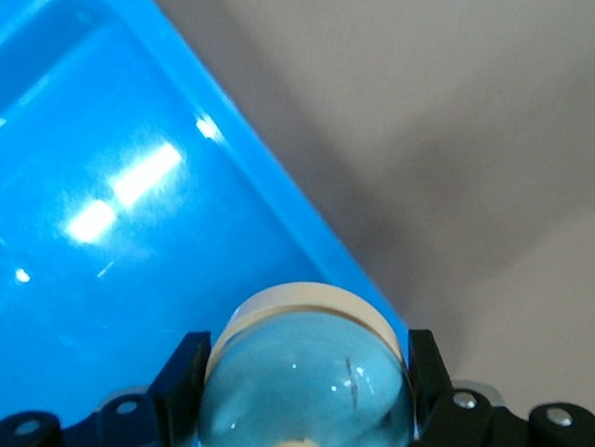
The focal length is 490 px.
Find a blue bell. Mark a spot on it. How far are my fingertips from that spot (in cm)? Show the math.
Where the fingertips would meet: pixel (307, 351), depth ≈ 16.4 cm
Blue bell: pixel (305, 379), depth ≈ 11.9 cm
Ahead = object depth - fingertip depth = 11.9 - 16.4 = -4.5 cm
Right of the fingertips ≈ 0.2 cm
Down from the fingertips ≈ -0.9 cm
Distance = sqrt(ahead^2 + right^2 + down^2) = sqrt((-4.5)^2 + 0.2^2 + (-0.9)^2) = 4.6 cm
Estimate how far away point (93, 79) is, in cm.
23.2
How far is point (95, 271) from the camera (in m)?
0.254
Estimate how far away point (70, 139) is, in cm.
24.0
